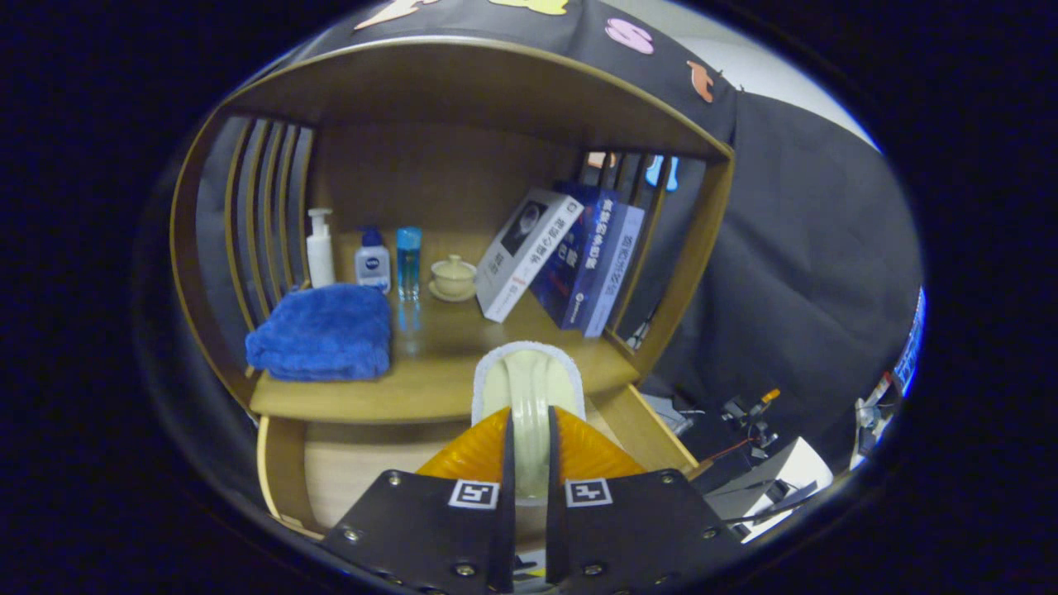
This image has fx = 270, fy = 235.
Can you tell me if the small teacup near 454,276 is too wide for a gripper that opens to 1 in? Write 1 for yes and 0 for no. 1
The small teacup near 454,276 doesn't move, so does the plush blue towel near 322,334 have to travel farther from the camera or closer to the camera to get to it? farther
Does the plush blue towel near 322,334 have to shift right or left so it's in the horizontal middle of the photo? right
